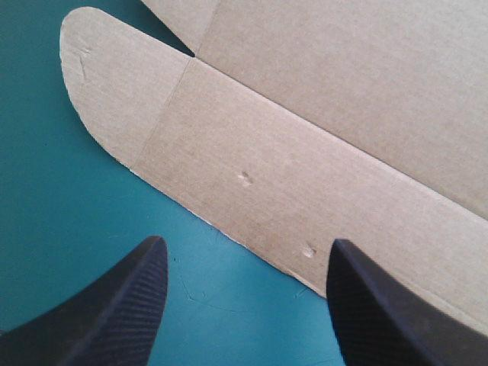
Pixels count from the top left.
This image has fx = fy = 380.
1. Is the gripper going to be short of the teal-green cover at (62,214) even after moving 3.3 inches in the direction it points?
yes
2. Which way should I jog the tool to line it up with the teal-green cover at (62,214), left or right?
left
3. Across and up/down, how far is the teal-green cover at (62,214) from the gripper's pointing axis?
5.5 inches left, then 2.6 inches down
